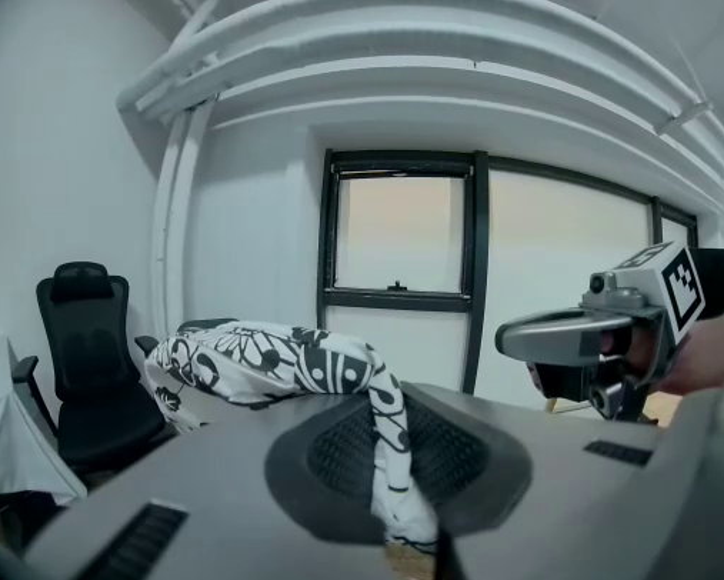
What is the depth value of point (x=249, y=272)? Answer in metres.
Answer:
It's roughly 1.086 metres from the lens.
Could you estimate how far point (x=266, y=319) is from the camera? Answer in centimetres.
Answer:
Roughly 109.0 centimetres.
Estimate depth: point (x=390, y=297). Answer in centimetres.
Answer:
Approximately 122.7 centimetres.
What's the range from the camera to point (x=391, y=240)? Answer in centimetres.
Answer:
About 125.3 centimetres from the camera.
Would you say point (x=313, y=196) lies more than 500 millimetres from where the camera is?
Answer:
Yes
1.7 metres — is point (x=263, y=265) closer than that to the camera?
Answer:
Yes
